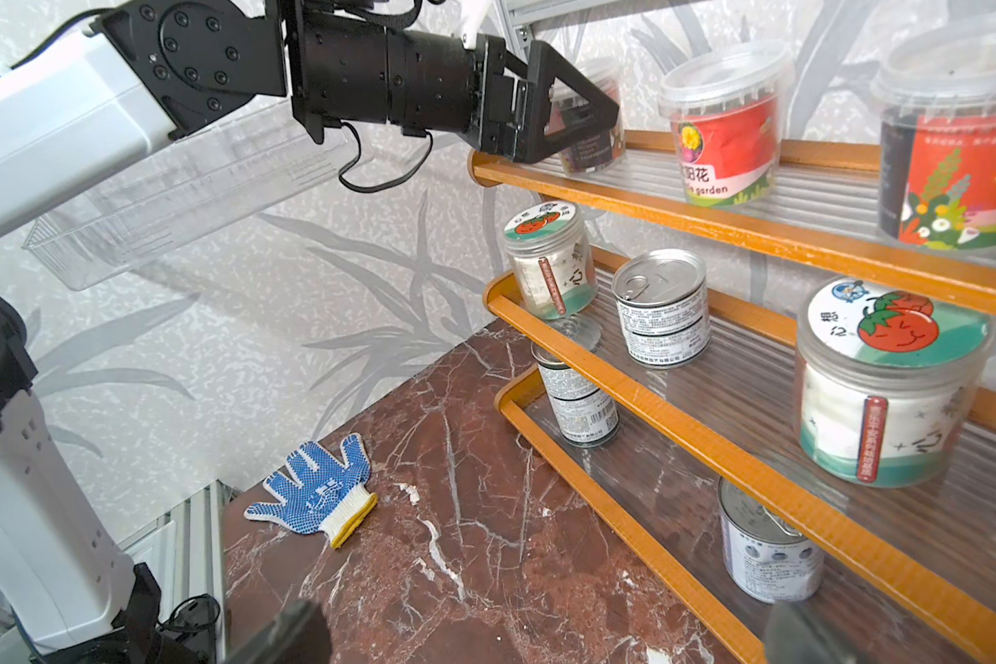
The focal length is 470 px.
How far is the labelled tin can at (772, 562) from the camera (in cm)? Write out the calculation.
Actual span ~ 8.8 cm
Edges: (721, 525), (814, 592)
Span in pixels = sqrt((814 - 721)**2 + (592 - 525)**2) = 115 px
Depth = focal length * actual span / span in pixels = 470 * 8.8 / 115 = 36.0 cm
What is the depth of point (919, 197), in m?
0.188
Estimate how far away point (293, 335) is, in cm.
72.2
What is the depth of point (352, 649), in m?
0.460
